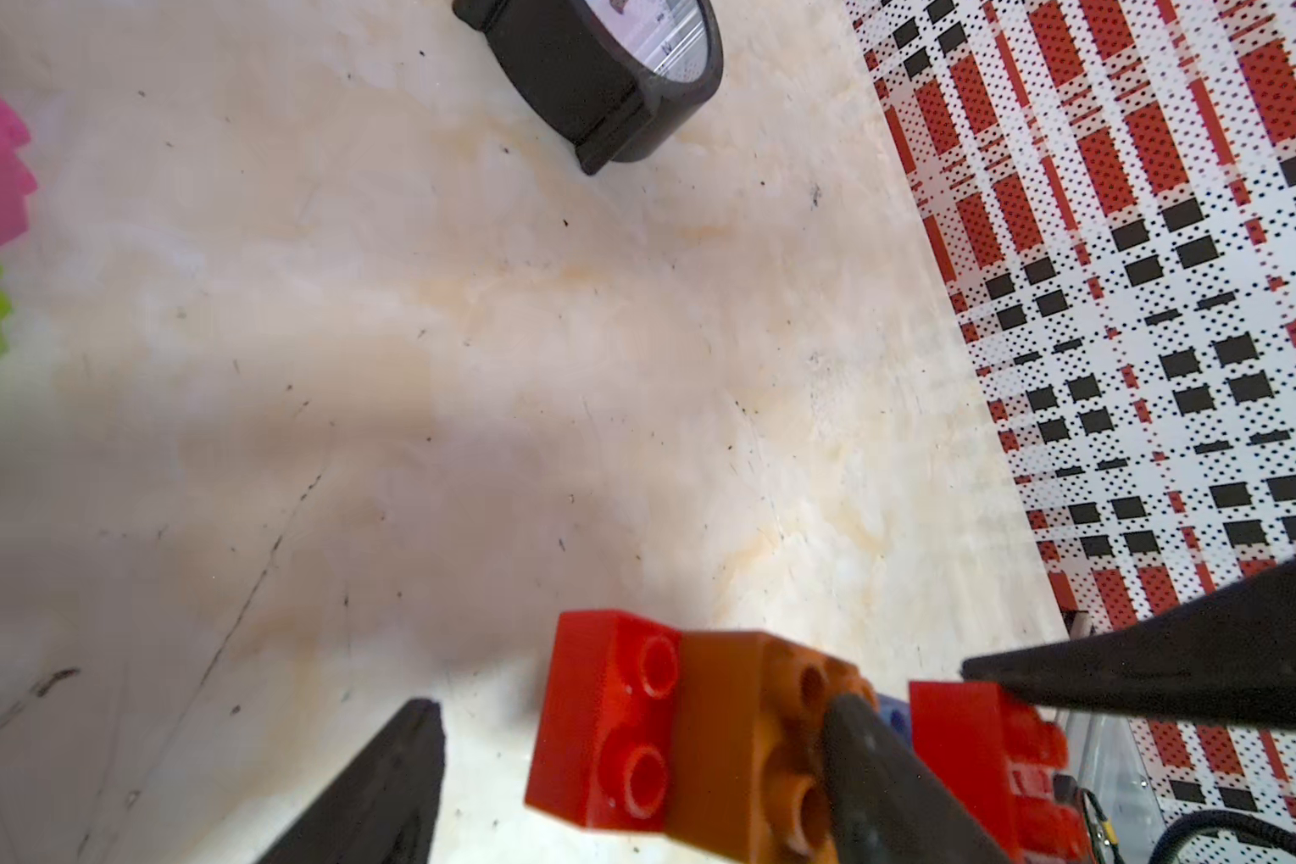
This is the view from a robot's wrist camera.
What's the red block at pixel column 600, row 762's width, in m? Round it.
0.02 meters.
What's the depth of the brown block at pixel column 748, row 808 in this frame, in m? Round it.
0.09 meters.
